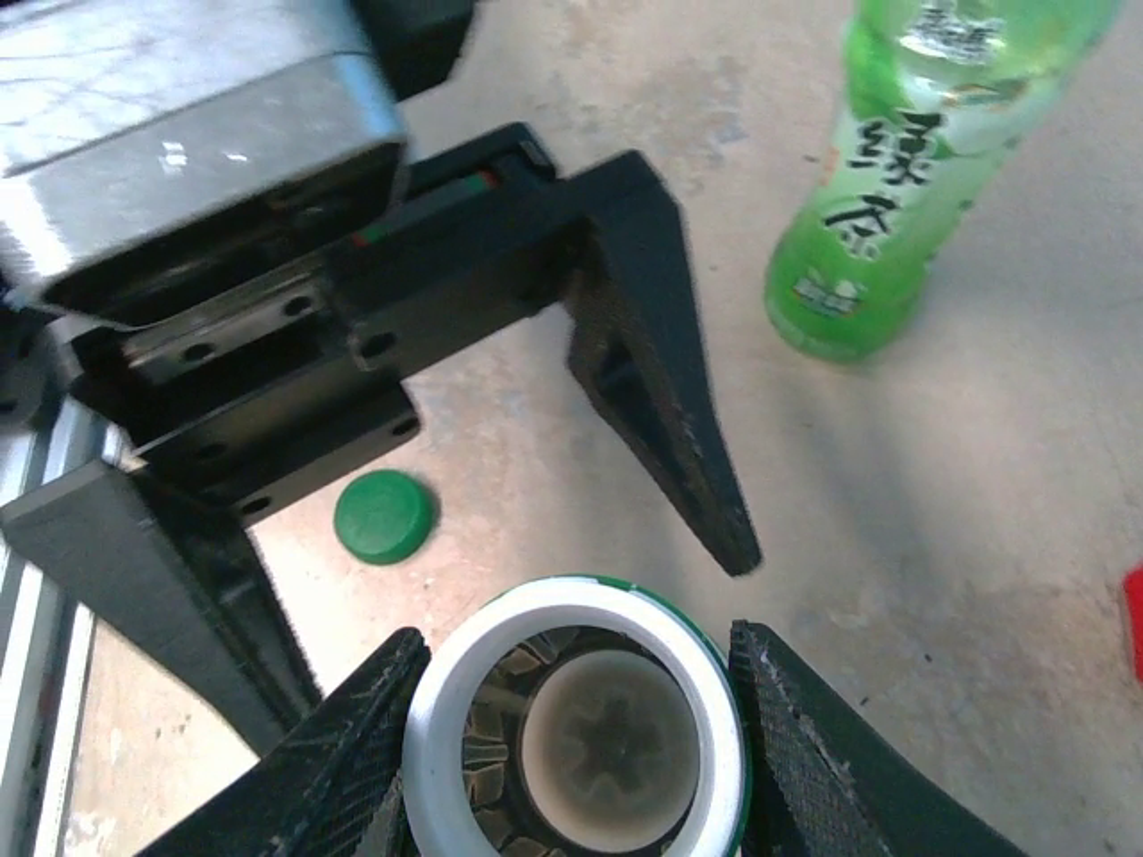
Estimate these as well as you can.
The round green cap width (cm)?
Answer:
4.1 centimetres wide.
